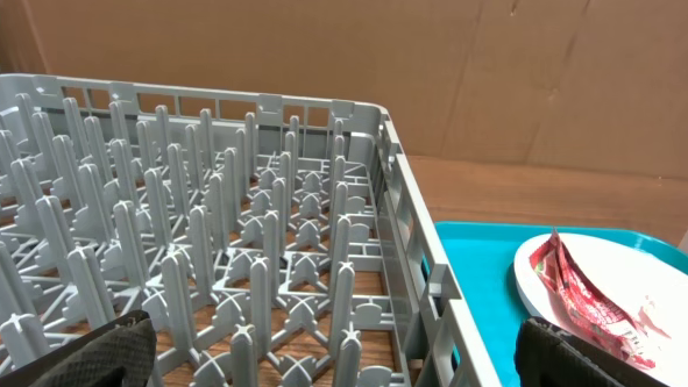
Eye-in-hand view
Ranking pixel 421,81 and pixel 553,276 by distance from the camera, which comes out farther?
Pixel 421,81.

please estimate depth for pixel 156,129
476 mm.

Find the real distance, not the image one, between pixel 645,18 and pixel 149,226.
674 mm.

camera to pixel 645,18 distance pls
521 mm.

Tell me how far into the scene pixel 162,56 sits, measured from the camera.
550 mm.

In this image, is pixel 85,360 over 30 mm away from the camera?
Yes.

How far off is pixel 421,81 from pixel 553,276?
330 mm.

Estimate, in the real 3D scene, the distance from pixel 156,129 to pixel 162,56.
144 mm.

